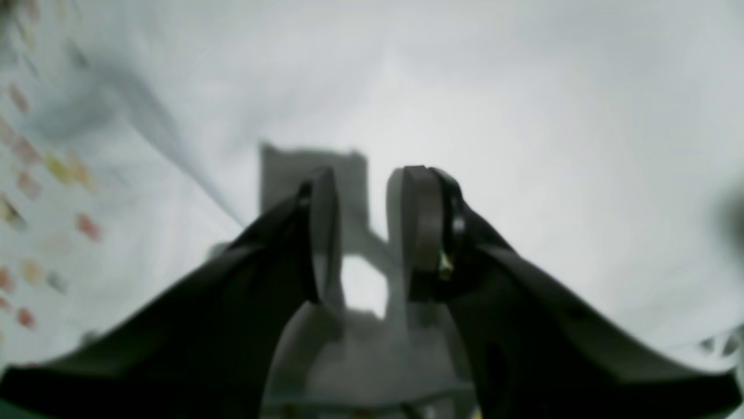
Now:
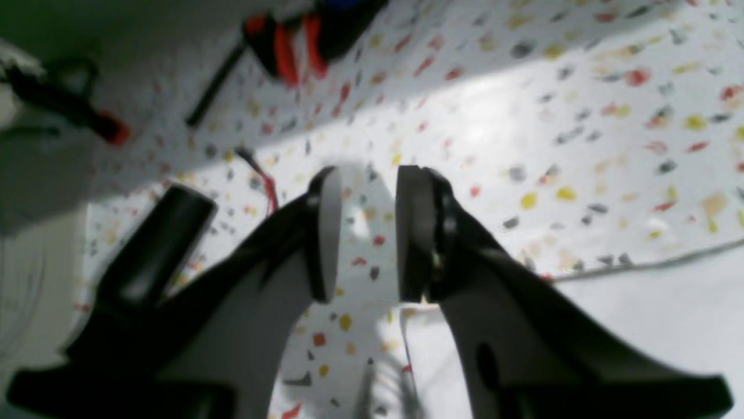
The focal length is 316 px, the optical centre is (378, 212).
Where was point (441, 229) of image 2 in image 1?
on the gripper
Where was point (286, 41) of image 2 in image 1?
out of view
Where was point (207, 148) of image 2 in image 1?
out of view
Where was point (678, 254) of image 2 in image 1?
out of view
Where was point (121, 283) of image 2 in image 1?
out of view
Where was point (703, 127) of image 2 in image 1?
out of view
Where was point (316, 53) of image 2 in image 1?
out of view
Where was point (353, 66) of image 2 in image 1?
out of view
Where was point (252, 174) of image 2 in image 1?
out of view
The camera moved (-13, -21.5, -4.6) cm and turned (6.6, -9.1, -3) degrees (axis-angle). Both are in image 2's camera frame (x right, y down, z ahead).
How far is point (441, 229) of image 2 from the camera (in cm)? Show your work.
Same point in image 1: it moves with the camera, so can't triangulate
Estimated depth ≈ 8.6 cm
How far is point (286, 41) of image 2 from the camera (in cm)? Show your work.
Same point in image 1: out of view, so can't triangulate
Estimated depth ≈ 30.2 cm
